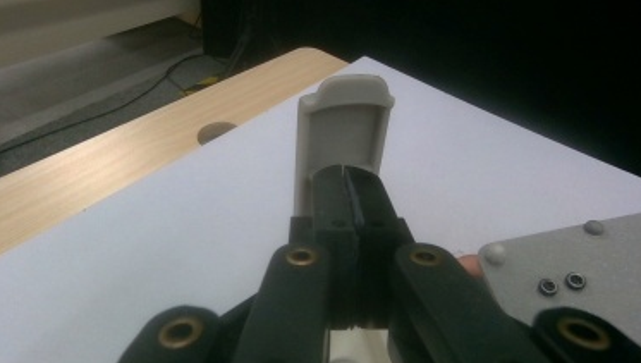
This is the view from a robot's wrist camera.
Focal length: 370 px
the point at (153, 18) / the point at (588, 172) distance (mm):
1546
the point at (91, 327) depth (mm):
224
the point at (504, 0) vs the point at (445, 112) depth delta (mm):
323
